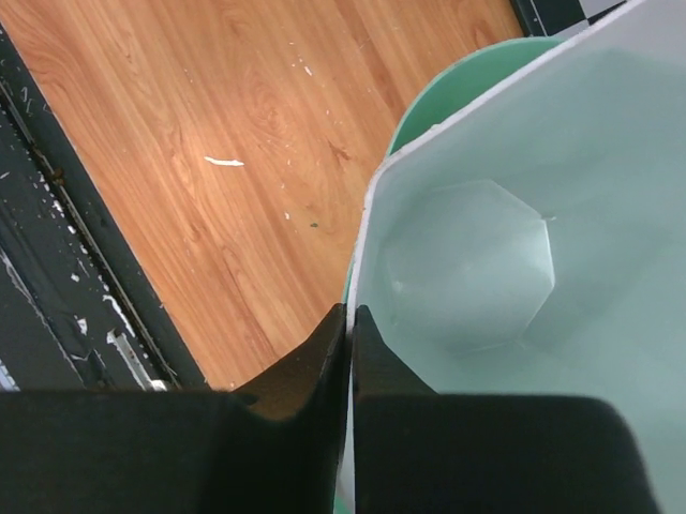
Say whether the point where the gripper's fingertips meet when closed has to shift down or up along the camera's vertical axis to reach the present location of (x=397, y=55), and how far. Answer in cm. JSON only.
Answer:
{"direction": "up", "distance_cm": 19.2}

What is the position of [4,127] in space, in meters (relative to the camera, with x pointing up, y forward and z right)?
(0.111, 0.408, -0.289)

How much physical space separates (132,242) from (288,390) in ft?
1.250

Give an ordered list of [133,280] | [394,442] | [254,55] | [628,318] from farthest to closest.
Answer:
[133,280], [254,55], [628,318], [394,442]

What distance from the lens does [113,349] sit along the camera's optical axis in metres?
0.429

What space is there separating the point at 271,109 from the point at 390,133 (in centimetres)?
10.5

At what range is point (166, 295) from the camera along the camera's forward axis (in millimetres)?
422

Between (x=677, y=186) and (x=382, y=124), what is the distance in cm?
25.8

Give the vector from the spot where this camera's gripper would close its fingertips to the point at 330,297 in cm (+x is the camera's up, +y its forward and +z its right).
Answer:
(-1.7, 26.8, -1.3)

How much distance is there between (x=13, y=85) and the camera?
40.8 cm

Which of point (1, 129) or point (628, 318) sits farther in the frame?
point (1, 129)

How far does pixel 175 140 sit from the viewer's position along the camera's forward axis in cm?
40.6

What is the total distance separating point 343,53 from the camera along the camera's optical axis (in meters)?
0.393

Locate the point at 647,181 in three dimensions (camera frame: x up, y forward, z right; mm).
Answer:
(32, 186, 128)

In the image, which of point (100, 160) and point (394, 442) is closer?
point (394, 442)

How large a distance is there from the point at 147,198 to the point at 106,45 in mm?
132

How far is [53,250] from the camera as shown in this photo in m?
0.420

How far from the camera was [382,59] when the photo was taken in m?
0.393

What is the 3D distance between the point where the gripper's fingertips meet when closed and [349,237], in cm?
26.6

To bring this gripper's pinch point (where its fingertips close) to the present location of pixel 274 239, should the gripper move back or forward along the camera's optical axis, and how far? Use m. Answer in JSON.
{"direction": "forward", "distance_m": 0.264}

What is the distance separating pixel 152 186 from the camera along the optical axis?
41.1 centimetres

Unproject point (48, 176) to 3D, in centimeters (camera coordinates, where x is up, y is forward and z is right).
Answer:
(7.1, 41.7, -25.8)

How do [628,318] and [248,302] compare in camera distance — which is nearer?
[628,318]

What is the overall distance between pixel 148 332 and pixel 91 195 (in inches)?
5.19

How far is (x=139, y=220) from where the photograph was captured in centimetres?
41.5

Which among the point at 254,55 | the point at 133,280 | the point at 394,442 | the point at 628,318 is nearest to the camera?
the point at 394,442

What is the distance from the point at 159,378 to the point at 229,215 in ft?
0.541
